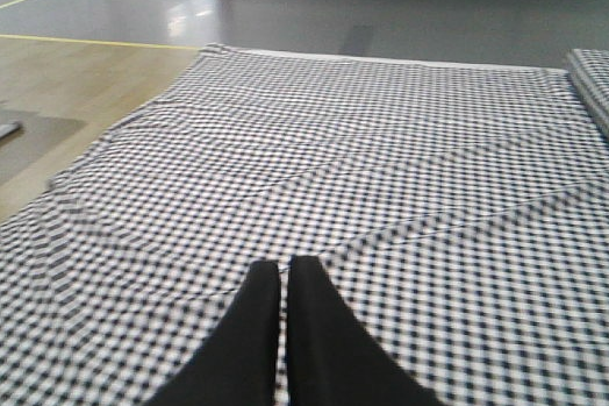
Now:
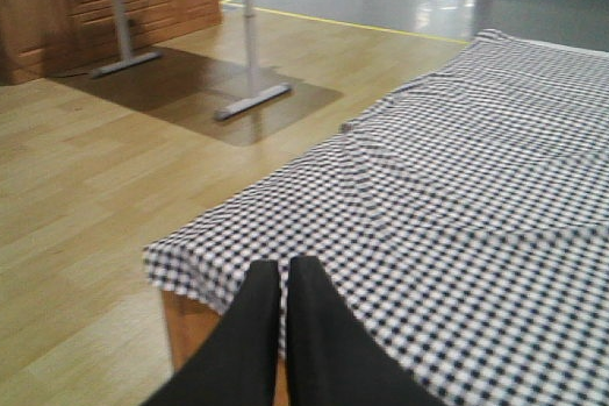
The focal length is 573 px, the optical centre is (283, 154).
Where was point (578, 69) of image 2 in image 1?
[297, 76]
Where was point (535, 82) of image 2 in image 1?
[257, 96]
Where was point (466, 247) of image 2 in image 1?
[180, 326]
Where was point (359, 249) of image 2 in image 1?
[45, 368]
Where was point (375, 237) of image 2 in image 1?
[69, 345]
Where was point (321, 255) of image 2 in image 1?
out of view
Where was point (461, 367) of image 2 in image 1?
out of view
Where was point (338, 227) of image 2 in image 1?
[21, 341]
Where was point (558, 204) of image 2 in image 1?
[279, 240]
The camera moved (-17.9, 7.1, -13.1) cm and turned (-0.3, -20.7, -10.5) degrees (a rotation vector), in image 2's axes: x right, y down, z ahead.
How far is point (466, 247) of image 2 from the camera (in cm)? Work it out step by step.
In image 1: (180, 326)
Lens distortion: small
Without the rotation = (180, 326) rotated by (0.3, 20.7, 10.5) degrees = (359, 319)
Parallax in x = 359 - 466 = -107 px
Pixels from centre = 359 - 283 = 76 px
Depth = (focal length * move right - pixels from centre * move ahead) / parallax = (573 * (-17.9) - 76 * (-13.1)) / (-107) = (-10256.7 - (-995.6)) / (-107) = -9261.1 / (-107) = 86.6 cm
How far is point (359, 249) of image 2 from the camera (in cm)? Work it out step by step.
In image 1: (45, 368)
Lens distortion: small
Without the rotation = (45, 368) rotated by (0.3, 20.7, 10.5) degrees = (233, 322)
Parallax in x = 233 - 359 = -126 px
Pixels from centre = 233 - 283 = -50 px
Depth = (focal length * move right - pixels from centre * move ahead) / parallax = (573 * (-17.9) - (-50) * (-13.1)) / (-126) = (-10256.7 - 655) / (-126) = -10911.7 / (-126) = 86.6 cm
